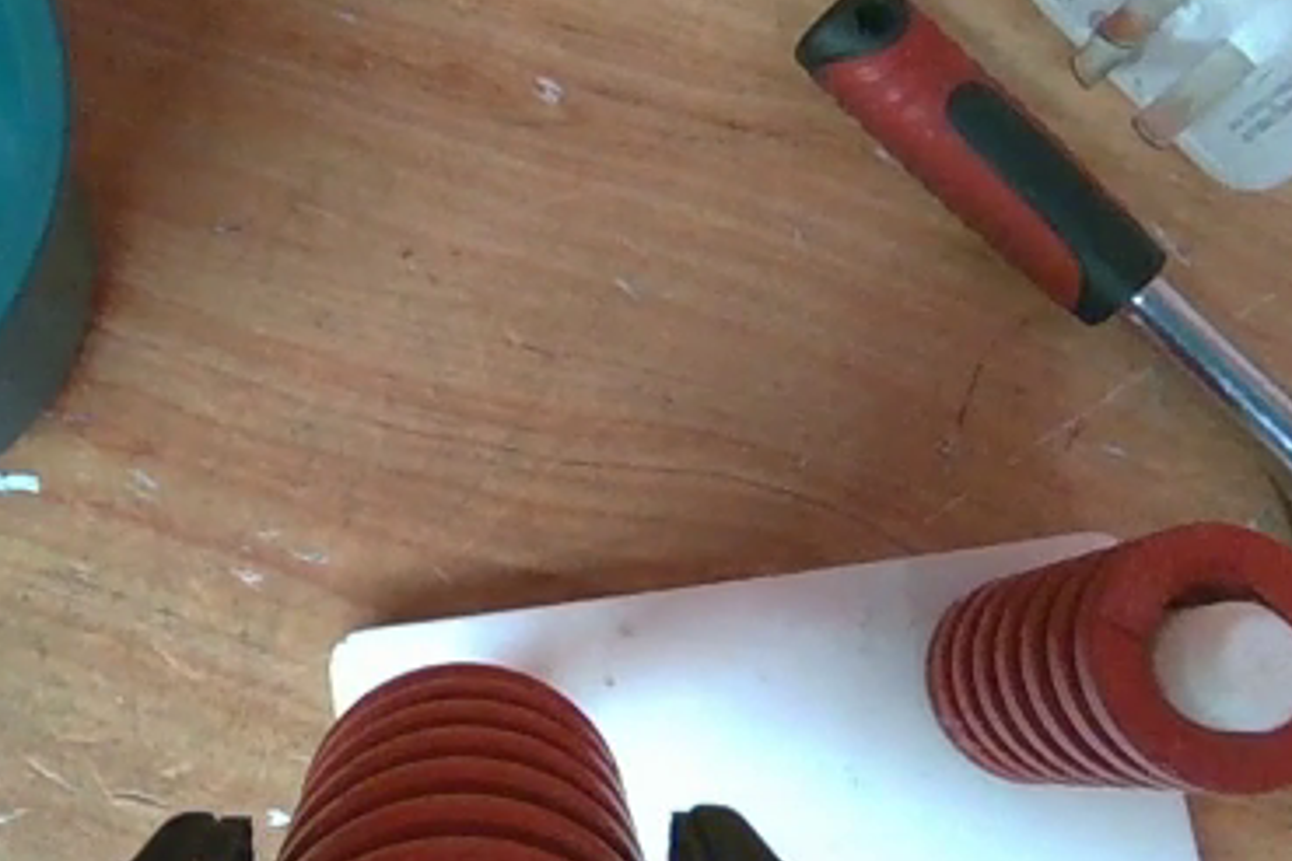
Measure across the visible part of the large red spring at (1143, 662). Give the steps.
Physical size ≈ 2.7 cm
Endpoints: (1143, 540), (1143, 785)
Size in the image = 785 - 540 = 245 px
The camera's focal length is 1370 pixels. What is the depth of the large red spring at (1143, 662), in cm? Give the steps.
Distance from the camera = focal length · physical size / size in the image = 1370 · 2.7 / 245 = 15.1 cm
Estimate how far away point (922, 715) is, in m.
0.197
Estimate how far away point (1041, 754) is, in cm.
16.9
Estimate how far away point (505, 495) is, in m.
0.218
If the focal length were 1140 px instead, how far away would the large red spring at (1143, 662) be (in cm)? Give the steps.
Distance from the camera = focal length · physical size / size in the image = 1140 · 2.7 / 245 = 12.6 cm
